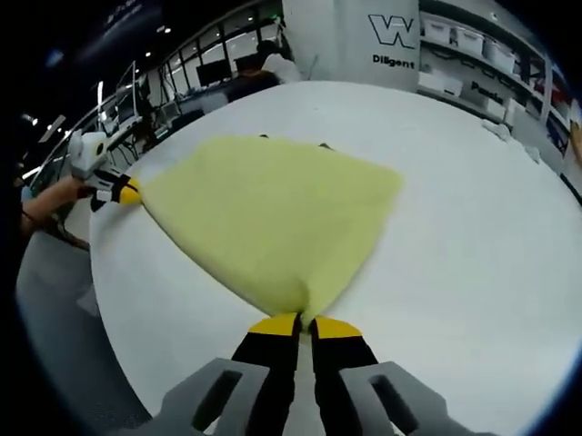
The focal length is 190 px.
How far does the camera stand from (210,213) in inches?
7.64

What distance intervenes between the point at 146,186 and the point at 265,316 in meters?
0.340

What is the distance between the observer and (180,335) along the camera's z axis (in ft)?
0.386

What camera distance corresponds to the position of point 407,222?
6.63 inches

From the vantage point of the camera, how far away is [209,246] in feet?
0.543

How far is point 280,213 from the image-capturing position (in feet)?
0.585

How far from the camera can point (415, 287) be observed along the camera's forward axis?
0.416 feet

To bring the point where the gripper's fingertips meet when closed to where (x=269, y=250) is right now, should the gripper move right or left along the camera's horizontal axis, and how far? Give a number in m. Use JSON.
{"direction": "left", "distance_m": 0.037}

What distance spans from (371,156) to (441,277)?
7.44 inches

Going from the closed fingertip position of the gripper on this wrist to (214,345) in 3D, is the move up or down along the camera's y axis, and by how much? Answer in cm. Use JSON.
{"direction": "down", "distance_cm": 3.4}

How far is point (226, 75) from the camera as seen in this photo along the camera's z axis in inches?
79.50

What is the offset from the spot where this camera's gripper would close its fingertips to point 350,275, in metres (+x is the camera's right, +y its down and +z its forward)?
(0.026, -0.019, 0.011)

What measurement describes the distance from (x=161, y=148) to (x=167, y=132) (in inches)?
144.35

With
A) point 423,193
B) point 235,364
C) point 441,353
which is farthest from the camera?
point 423,193

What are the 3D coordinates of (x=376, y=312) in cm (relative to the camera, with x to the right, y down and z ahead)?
(5.4, 6.1, 12.0)

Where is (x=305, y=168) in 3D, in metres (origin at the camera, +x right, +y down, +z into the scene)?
(0.004, -0.071, 0.223)

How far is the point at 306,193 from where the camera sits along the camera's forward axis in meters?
0.192

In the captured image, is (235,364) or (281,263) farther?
(281,263)

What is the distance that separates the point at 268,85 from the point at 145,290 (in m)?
2.416

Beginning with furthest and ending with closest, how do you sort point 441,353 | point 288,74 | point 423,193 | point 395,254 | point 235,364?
point 288,74 → point 423,193 → point 395,254 → point 441,353 → point 235,364

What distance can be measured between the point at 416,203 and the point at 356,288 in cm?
12.2

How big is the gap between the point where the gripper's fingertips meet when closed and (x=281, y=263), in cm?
4.2

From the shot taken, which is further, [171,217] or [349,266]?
[171,217]

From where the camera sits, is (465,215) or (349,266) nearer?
(349,266)

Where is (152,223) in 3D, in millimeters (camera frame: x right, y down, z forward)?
(-212, -6, 212)

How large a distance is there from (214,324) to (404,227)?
0.614 ft

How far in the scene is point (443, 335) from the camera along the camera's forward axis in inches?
3.81
